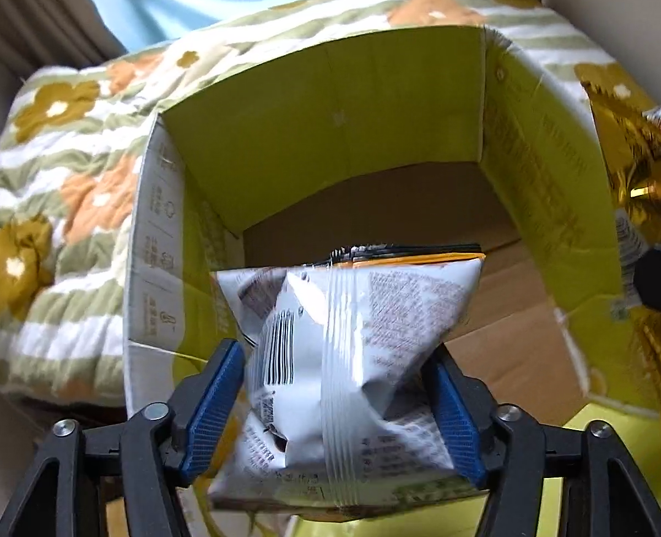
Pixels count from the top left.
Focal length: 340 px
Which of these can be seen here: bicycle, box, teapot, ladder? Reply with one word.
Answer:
Box
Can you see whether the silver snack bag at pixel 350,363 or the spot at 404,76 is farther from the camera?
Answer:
spot at 404,76
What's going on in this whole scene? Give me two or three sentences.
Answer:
A gripper has a crinkled, silvery packet between its fingers, with an open cardboard box right behind it. The box has yellow-green walls and a brown bottom, and a shiny gold package is partly visible at the right. Behind it all is a striped fabric with orange and mustard-coloured flowers.
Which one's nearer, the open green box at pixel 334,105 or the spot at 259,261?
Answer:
open green box at pixel 334,105
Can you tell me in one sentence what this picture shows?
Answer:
A two-fingered black gripper with blue pads is holding a shiny silver packet in front of an open green cardboard box.
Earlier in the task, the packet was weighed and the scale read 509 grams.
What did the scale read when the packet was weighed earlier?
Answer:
509 grams
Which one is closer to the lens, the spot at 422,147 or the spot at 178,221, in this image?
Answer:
spot at 178,221
